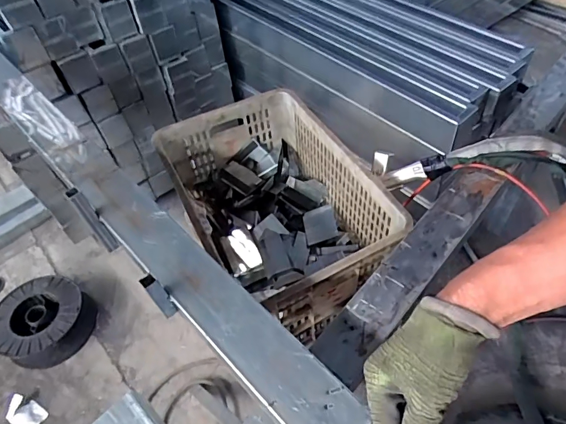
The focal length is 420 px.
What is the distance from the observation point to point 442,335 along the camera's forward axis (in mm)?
334

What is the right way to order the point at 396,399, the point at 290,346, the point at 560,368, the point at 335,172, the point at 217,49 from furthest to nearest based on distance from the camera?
the point at 217,49 → the point at 560,368 → the point at 335,172 → the point at 290,346 → the point at 396,399

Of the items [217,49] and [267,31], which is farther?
[217,49]

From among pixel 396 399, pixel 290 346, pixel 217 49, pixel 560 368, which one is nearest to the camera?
pixel 396 399

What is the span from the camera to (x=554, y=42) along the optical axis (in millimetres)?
2268

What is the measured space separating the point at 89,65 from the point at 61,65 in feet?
0.217

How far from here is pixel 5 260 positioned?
153.4 centimetres

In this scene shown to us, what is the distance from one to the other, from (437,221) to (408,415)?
0.456 metres

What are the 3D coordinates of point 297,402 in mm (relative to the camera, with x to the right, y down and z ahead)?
(17, 216, 474)

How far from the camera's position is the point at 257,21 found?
1247 mm

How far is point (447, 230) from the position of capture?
72.3cm

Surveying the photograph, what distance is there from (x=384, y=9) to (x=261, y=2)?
1.216 feet

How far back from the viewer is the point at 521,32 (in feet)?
7.446

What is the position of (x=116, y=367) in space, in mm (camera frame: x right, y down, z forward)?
(-479, 454, 1266)

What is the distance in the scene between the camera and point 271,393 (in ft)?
1.592

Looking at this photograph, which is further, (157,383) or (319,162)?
(157,383)

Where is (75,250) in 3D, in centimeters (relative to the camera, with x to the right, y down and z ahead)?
(-71.3, 13.3, 151.8)

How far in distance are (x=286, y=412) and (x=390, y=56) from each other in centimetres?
89.4

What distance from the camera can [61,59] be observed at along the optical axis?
3.793 feet

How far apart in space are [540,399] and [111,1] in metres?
1.561

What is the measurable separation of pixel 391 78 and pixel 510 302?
77.7 centimetres

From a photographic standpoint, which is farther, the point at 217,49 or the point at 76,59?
the point at 217,49

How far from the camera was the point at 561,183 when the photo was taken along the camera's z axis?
0.748 m
